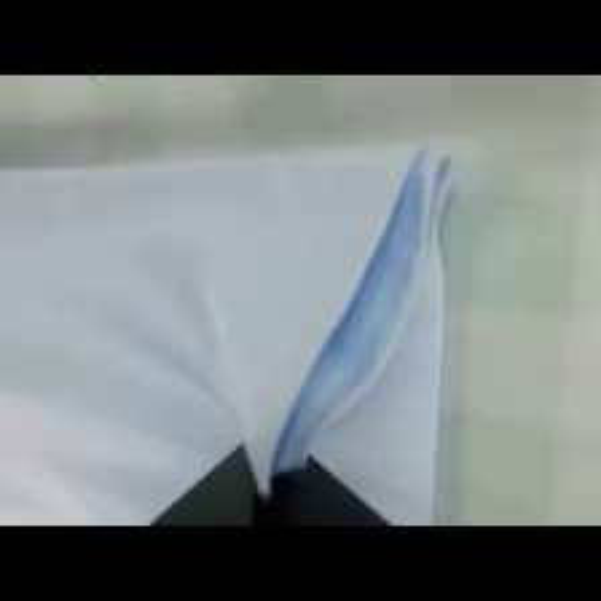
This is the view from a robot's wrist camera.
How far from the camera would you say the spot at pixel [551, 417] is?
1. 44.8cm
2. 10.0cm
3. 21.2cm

3

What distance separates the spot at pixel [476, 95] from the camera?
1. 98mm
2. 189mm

2

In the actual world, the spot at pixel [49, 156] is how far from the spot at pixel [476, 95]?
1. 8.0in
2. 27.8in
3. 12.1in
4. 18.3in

1

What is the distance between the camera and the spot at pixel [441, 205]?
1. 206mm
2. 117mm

1

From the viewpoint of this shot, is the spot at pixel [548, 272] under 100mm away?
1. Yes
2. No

2

